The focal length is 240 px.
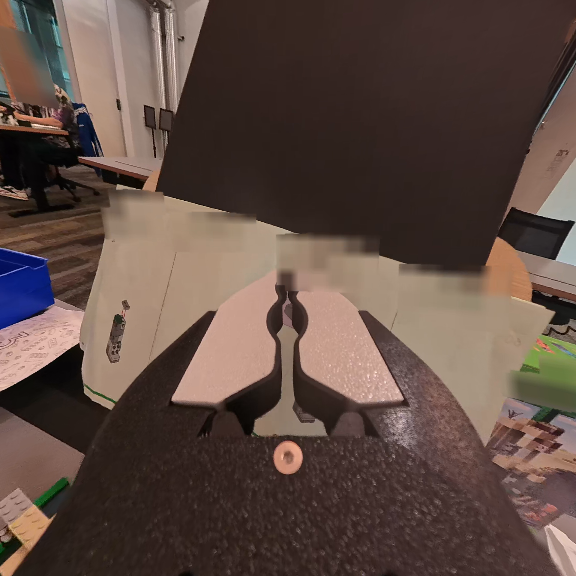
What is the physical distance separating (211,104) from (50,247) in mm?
2671

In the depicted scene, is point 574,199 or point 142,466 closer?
point 142,466

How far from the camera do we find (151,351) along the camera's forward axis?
200 millimetres

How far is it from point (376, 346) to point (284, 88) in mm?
221

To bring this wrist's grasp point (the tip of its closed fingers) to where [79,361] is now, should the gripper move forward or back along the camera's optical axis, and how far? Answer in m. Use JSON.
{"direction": "forward", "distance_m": 0.285}

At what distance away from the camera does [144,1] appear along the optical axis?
11.720 feet

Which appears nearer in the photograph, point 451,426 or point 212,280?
point 451,426

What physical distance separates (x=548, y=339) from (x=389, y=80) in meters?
0.323

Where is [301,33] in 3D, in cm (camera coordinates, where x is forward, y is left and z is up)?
(19.7, -1.1, 20.7)

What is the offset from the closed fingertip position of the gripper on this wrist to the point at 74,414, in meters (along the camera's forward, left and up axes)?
(0.213, 0.315, -0.195)

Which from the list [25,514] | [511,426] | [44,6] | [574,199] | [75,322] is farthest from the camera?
[44,6]

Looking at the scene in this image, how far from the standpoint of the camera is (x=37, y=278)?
466 millimetres

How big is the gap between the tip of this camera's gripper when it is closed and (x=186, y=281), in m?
0.100

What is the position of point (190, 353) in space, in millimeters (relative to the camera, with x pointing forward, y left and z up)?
(78, 31, -21)

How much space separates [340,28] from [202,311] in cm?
24.9

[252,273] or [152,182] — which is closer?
[252,273]

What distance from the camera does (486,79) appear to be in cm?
17.3

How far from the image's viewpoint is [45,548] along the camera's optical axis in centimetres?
4.1

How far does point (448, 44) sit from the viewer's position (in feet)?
0.582

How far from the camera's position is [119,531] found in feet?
0.133

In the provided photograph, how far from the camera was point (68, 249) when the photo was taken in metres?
2.065

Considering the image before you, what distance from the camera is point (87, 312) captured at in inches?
9.80

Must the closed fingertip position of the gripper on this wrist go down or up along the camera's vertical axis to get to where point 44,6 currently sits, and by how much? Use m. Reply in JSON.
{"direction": "up", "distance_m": 4.361}

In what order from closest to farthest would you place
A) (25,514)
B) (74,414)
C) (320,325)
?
(320,325) < (25,514) < (74,414)

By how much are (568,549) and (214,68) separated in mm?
673

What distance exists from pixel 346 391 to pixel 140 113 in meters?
5.667

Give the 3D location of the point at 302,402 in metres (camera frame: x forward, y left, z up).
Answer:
(0.075, -0.005, -0.036)
